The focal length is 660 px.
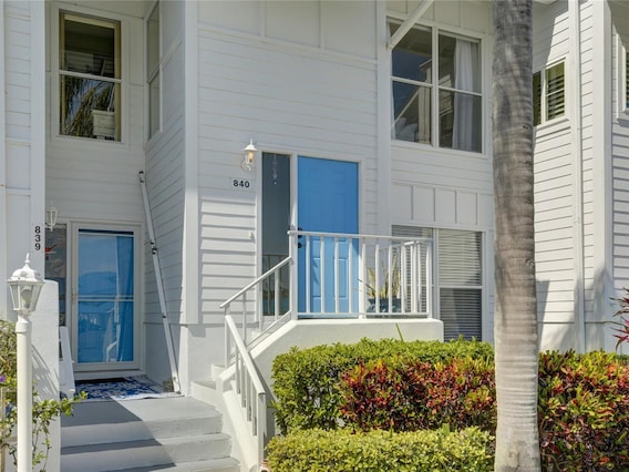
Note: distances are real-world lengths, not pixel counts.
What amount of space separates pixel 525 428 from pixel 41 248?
466 cm

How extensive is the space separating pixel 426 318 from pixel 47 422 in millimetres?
4398

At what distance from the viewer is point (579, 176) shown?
8752 millimetres

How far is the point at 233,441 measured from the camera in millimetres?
6219

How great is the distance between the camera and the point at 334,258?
7427 millimetres

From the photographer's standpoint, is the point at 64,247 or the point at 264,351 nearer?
the point at 264,351

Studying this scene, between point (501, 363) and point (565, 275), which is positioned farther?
point (565, 275)

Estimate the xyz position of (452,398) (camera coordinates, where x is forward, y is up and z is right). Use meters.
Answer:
(5.18, -1.27, 1.08)

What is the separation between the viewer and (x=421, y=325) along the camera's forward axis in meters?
7.51

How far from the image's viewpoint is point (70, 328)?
8469 mm

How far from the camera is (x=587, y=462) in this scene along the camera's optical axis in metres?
5.09

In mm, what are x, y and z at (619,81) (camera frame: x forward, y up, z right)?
(8747, 2045, 4040)

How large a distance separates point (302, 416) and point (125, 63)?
6054mm

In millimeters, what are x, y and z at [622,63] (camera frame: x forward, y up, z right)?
(8810, 2296, 4113)

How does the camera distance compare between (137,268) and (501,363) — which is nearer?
(501,363)

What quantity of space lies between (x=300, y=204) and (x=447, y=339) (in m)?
3.12

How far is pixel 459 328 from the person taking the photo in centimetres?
978

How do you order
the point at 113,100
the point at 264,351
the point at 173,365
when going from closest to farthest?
1. the point at 264,351
2. the point at 173,365
3. the point at 113,100

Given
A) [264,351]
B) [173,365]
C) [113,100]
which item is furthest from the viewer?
[113,100]

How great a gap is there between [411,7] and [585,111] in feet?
9.69

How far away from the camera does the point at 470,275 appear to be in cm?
989

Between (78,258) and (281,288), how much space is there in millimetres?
2809

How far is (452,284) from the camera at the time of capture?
9.72 m
